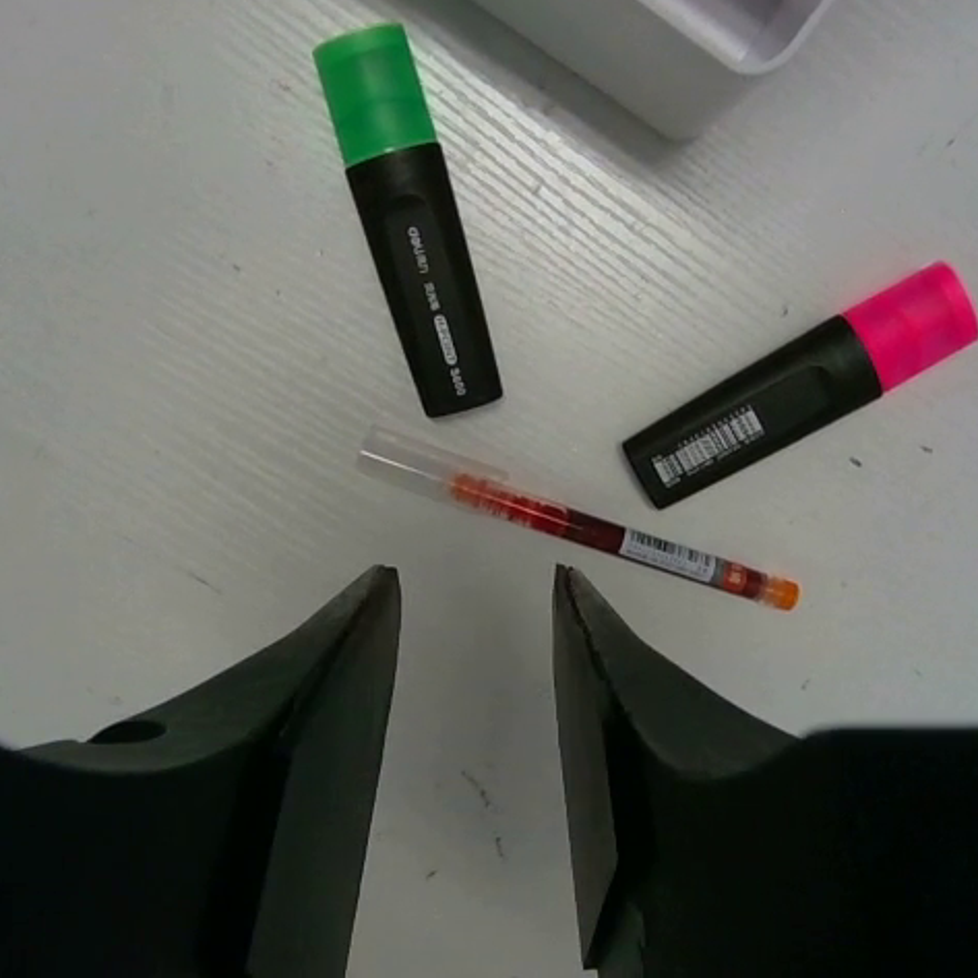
<question>From the image, estimate how long the pink-black highlighter at x=883, y=342 really is. Use inches. Leave out the unit.</question>
<answer>4.2</answer>
<question>From the image, estimate how long the green-black highlighter at x=369, y=69 really is. Use inches. Leave out the unit.</question>
<answer>4.1</answer>
<question>I'm curious how wide the pink-black highlighter at x=883, y=342 is. Use inches. Leave out the unit.</question>
<answer>1.0</answer>
<question>the green-black highlighter at x=369, y=69 how wide
Use inches. Leave out the unit.</question>
<answer>1.0</answer>
